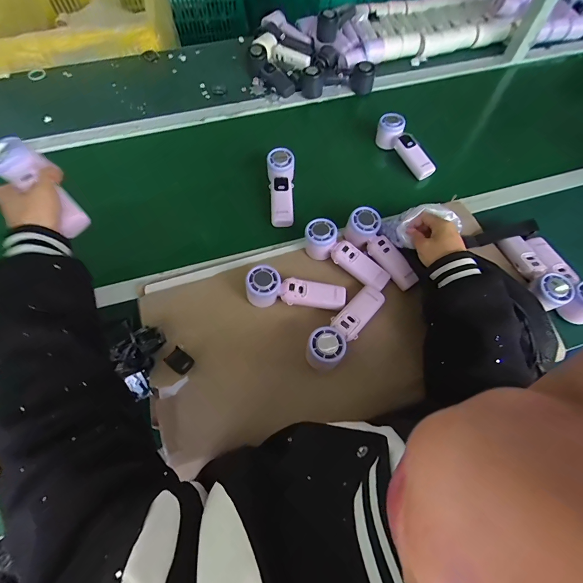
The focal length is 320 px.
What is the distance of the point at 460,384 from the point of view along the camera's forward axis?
1.493ft

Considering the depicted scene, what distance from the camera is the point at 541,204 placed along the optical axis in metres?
0.704

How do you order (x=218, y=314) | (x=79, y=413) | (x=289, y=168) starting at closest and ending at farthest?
(x=79, y=413)
(x=218, y=314)
(x=289, y=168)

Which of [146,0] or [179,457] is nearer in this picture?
[179,457]

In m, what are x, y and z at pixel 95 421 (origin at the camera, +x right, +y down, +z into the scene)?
(-0.171, 0.114, 0.277)

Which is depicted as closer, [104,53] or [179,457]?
[179,457]

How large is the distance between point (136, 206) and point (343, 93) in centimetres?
65.1

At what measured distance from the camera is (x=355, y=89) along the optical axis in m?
0.804

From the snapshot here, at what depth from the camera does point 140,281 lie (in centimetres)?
56.3

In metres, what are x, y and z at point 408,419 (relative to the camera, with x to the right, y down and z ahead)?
(0.177, 0.194, 0.481)

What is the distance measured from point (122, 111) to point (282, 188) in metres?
0.488

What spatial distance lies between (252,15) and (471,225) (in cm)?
141.3

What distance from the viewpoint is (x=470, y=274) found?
45.5 cm

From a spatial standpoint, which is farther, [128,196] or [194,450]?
[128,196]

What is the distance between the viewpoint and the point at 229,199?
878mm

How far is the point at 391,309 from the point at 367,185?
1.858 ft

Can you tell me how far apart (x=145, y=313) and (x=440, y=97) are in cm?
114.4

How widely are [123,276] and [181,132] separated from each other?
17.92 inches

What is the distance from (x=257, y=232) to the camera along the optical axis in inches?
34.90

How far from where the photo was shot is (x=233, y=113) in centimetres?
78.4

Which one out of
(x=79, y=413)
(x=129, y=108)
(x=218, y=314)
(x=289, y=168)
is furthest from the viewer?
(x=129, y=108)

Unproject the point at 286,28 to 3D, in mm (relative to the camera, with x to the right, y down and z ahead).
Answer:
(-15, -737, 890)

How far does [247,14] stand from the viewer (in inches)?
54.99
